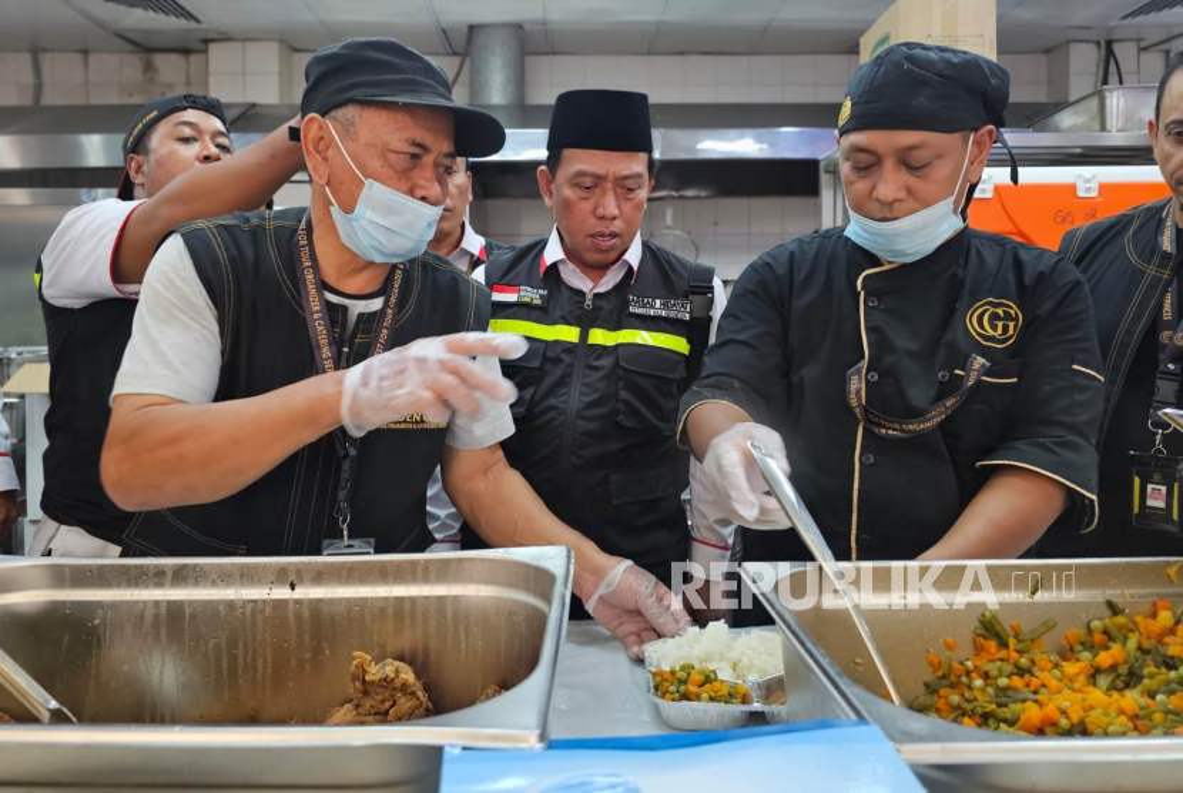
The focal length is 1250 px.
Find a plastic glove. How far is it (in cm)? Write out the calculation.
Pixel: (426, 381)
Edges: (341, 404), (528, 348)
Span in the image = √((528 - 341)² + (404 - 348)²) = 195 px
Actual span ≈ 19.5 cm
Distance = focal length · actual span / span in the image = 1250 · 19.5 / 195 = 125.0 cm
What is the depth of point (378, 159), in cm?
145.9
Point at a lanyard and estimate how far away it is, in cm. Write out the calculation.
Pixel: (331, 357)
Edges: (305, 214), (348, 536)
Span in the image = √((348 - 305)² + (536 - 214)²) = 325 px
Actual span ≈ 37.6 cm
Distance = focal length · actual span / span in the image = 1250 · 37.6 / 325 = 144.6 cm
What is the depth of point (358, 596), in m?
1.22
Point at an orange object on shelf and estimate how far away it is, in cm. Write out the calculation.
Pixel: (1056, 206)
Edges: (969, 218), (1168, 190)
Span in the image = √((1168 - 969)² + (218 - 190)²) = 201 px
Actual span ≈ 44.8 cm
Distance = focal length · actual span / span in the image = 1250 · 44.8 / 201 = 278.6 cm
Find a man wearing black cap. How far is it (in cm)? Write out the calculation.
Pixel: (338, 360)
Edges: (308, 64), (364, 548)
Span in the image = √((364 - 308)² + (548 - 64)²) = 487 px
Actual span ≈ 55.9 cm
Distance = focal length · actual span / span in the image = 1250 · 55.9 / 487 = 143.5 cm
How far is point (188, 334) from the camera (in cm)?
138.2
